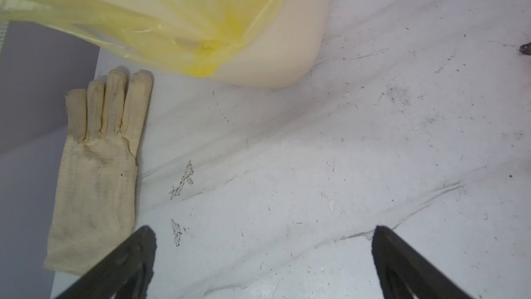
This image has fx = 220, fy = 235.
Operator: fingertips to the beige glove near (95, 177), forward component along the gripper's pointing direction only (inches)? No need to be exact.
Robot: 6
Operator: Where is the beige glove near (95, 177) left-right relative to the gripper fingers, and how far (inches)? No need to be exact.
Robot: left: 8
